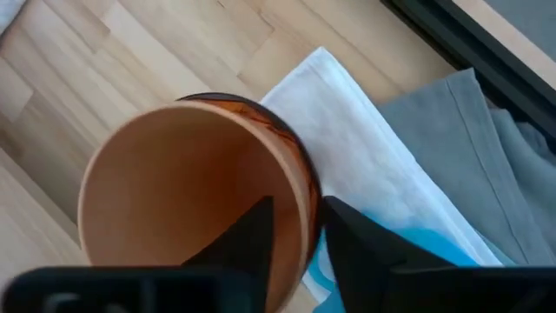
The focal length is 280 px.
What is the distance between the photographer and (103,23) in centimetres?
24.2

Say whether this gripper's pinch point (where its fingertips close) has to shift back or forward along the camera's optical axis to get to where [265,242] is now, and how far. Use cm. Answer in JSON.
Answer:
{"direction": "back", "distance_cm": 3.4}

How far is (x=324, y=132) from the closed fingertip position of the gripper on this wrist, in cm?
10.3

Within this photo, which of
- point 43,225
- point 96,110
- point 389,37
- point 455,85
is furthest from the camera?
point 96,110

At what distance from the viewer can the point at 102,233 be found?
97 mm

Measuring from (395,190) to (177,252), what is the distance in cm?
13.8

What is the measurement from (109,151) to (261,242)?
2.40 inches

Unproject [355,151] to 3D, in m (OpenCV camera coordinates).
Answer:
(0.055, -0.005, 0.193)

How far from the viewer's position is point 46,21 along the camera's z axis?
25.3 cm

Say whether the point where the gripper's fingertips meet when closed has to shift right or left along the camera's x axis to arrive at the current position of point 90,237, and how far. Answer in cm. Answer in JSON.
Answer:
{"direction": "left", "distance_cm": 7.2}

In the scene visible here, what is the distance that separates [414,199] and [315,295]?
0.103 m

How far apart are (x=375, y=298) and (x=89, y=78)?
0.941ft

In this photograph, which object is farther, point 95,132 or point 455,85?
point 95,132

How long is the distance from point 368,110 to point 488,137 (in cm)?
7.7

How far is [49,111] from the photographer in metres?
0.262

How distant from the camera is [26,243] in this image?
0.748 feet

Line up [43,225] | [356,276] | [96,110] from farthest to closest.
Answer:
[96,110] > [43,225] > [356,276]

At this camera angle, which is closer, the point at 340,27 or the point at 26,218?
the point at 340,27

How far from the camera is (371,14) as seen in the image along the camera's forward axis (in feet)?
0.649

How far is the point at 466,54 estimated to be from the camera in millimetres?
174

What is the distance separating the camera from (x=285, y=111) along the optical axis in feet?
0.693

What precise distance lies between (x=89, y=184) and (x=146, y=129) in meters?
0.025

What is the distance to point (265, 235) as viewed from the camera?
0.076 meters

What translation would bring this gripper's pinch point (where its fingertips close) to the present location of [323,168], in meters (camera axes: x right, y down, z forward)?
(0.024, -0.011, 0.096)

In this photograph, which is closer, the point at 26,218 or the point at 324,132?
the point at 324,132

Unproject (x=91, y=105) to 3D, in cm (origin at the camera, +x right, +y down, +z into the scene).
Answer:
(-16.8, -4.8, 25.3)

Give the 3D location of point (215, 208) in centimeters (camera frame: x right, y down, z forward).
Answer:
(-3.3, 2.7, 15.3)
